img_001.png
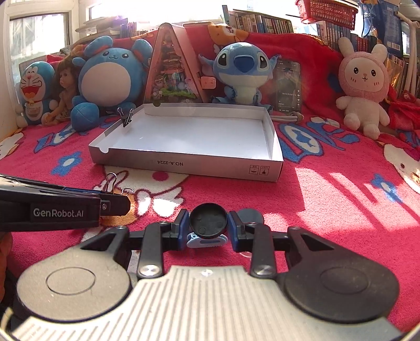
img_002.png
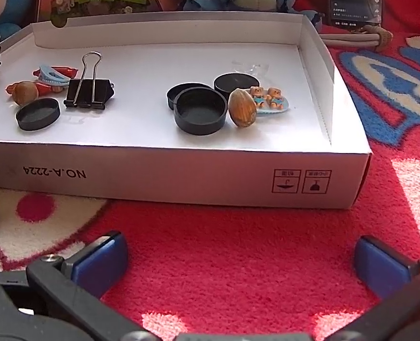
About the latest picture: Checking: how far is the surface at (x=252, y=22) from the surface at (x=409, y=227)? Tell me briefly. Roughly 24.9 cm in a straight line.
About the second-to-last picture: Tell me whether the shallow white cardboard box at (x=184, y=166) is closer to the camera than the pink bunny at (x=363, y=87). Yes.
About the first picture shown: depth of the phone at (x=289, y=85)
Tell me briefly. 49.0 cm, roughly.
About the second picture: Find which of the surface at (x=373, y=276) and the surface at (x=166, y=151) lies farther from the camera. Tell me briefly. It's the surface at (x=166, y=151).
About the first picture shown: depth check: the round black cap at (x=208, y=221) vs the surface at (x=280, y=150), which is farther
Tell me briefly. That's the surface at (x=280, y=150).
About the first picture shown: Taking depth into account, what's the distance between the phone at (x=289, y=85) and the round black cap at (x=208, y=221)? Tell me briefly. My estimate is 49.7 cm.
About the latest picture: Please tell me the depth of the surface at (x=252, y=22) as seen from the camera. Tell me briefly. 32.5 cm from the camera.
